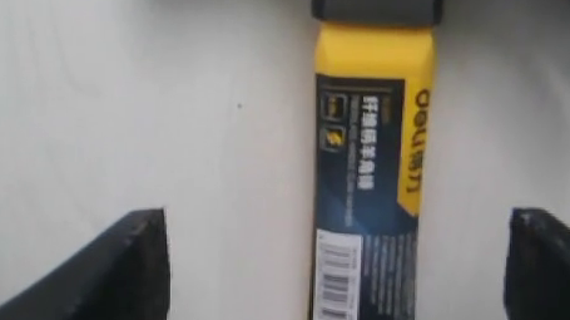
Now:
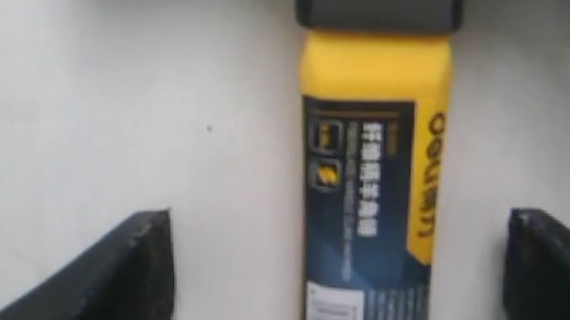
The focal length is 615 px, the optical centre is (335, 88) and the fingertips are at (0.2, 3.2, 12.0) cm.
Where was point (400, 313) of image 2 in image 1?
[391, 255]
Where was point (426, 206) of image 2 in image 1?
[413, 166]
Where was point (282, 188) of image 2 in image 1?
[298, 159]
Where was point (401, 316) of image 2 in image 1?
[392, 258]
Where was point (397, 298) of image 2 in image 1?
[389, 242]
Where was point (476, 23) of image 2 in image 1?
[457, 23]
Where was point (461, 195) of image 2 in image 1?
[448, 169]
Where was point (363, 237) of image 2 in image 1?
[362, 190]
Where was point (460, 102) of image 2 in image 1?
[445, 92]
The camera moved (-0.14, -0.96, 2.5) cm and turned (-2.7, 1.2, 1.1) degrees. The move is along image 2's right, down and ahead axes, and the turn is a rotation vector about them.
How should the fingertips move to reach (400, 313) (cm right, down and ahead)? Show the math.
Same point in image 1: (391, 255)
Lens distortion: small
With the camera's turn undone = (391, 255) rotated by (2.7, -1.2, -1.1) degrees = (380, 223)
Shift in y = 223 - 313 = -90 px
Pixels from centre = 223 - 88 = 135 px
Depth = (focal length * move down - pixels from centre * move ahead) / shift = (615 * (-0.96) - 135 * 2.5) / (-90) = (-590.4 - 337.5) / (-90) = -927.9 / (-90) = 10.3 cm
Right of the camera = (x - centre x) * depth / focal length = (400 - 335) * 10.3 / 615 = 1.1 cm
Down from the camera = (y - centre y) * depth / focal length = (313 - 88) * 10.3 / 615 = 3.8 cm
Offset = (right, down, depth) - fingertips = (1.1, 3.8, 10.3) - (0.2, 3.2, 12.0) = (0.9, 0.6, -1.7) cm
Is that point where the fingertips would close? yes
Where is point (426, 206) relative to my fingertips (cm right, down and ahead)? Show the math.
Same point in image 1: (413, 166)
Lens distortion: small
With the camera's turn undone = (413, 166) rotated by (2.7, -1.2, -1.1) degrees = (401, 135)
Shift in y = 135 - 206 = -71 px
Pixels from centre = 135 - 88 = 47 px
Depth = (focal length * move down - pixels from centre * move ahead) / shift = (615 * (-0.96) - 47 * 2.5) / (-71) = (-590.4 - 117.5) / (-71) = -707.9 / (-71) = 10.0 cm
Right of the camera = (x - centre x) * depth / focal length = (426 - 335) * 10.0 / 615 = 1.5 cm
Down from the camera = (y - centre y) * depth / focal length = (206 - 88) * 10.0 / 615 = 1.9 cm
Offset = (right, down, depth) - fingertips = (1.5, 1.9, 10.0) - (0.2, 3.2, 12.0) = (1.3, -1.3, -2.0) cm
Is that point where the fingertips would close? no
